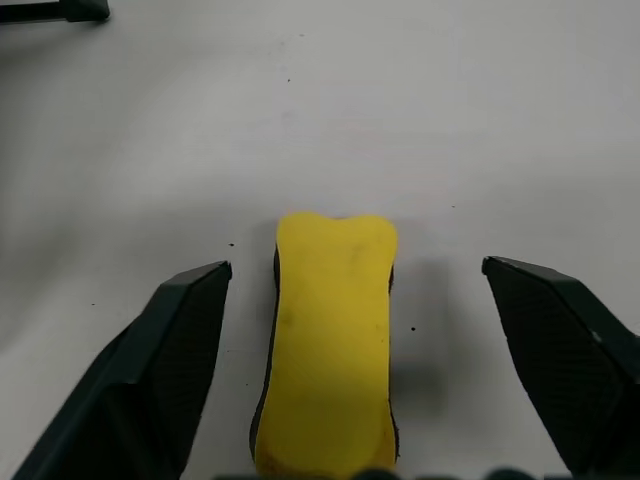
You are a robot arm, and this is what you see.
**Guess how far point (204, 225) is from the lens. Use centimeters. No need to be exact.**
13cm

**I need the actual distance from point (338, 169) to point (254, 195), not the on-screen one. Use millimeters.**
31mm

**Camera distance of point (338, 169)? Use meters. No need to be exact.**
0.14m

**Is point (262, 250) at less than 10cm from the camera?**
No

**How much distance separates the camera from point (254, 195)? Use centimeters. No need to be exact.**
14cm

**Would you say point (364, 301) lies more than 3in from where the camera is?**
Yes

